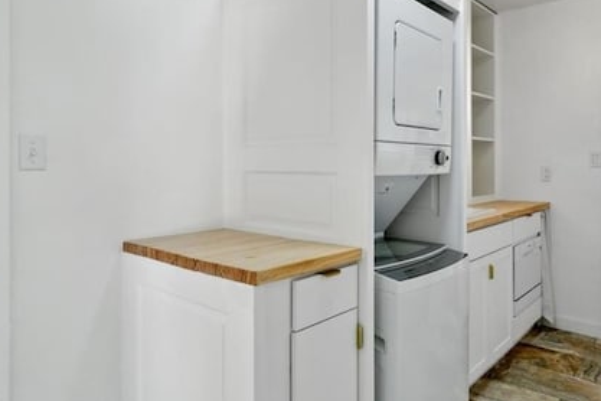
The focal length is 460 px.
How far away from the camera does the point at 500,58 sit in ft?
10.8

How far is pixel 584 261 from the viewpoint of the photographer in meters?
2.97

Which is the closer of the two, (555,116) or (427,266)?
(427,266)

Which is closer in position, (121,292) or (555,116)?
(121,292)

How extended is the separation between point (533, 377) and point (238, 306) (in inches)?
77.8

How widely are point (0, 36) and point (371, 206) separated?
3.96ft

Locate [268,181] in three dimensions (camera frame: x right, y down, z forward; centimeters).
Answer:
(-12, -8, 180)

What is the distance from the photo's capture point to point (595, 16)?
2810 mm

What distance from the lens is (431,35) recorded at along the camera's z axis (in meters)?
1.76

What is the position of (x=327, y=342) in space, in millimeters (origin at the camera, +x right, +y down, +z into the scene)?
(87, 424, 1415)

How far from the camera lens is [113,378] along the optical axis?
5.71ft

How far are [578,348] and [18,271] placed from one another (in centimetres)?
296

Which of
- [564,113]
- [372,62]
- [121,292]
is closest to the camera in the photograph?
[372,62]

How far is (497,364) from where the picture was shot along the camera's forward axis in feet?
8.60

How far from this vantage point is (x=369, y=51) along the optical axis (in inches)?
56.9

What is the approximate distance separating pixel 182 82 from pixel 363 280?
3.41 feet

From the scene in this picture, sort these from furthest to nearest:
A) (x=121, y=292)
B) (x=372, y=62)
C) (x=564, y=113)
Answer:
(x=564, y=113) > (x=121, y=292) > (x=372, y=62)

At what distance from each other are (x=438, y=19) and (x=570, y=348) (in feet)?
7.32

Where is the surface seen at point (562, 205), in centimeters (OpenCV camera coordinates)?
(183, 4, 305)

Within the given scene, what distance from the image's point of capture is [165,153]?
5.97 ft

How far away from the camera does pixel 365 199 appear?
4.87 feet

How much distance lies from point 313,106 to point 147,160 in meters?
0.66
